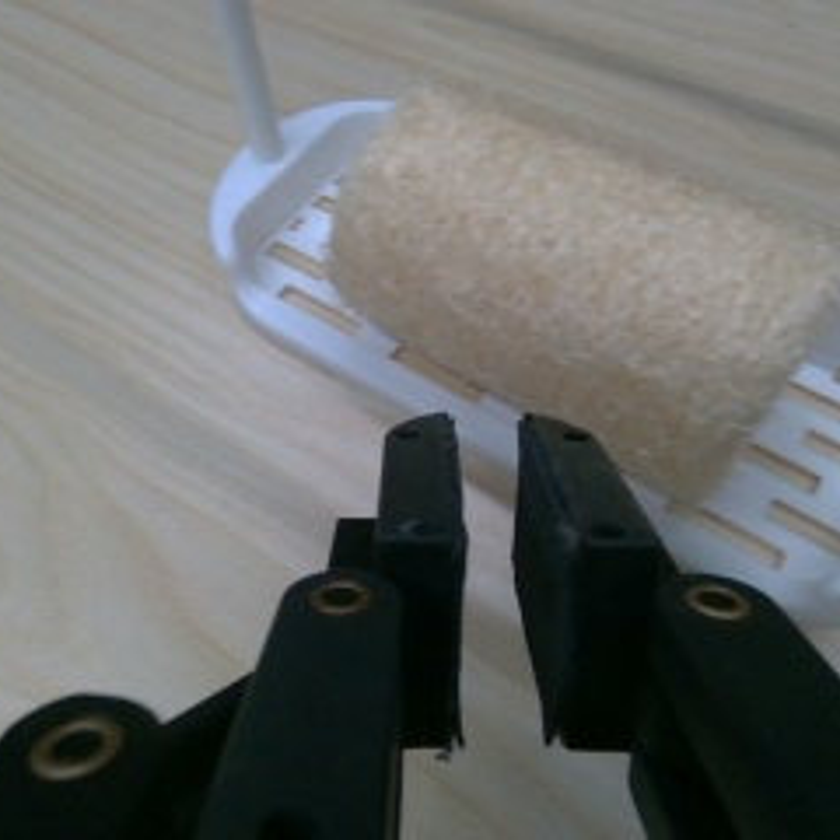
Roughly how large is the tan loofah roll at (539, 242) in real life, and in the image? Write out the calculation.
True size ≈ 7.6 cm
Endpoints: (371, 144), (781, 385)
Size in pixels = √((781 - 371)² + (385 - 144)²) = 476 px
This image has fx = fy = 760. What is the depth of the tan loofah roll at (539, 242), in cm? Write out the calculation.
Depth = focal length × true size / size in pixels = 760 × 7.6 / 476 = 12.1 cm
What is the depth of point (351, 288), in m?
0.142
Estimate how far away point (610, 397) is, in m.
0.118
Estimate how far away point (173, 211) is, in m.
0.193
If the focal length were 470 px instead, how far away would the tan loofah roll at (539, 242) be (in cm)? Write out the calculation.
Depth = focal length × true size / size in pixels = 470 × 7.6 / 476 = 7.5 cm
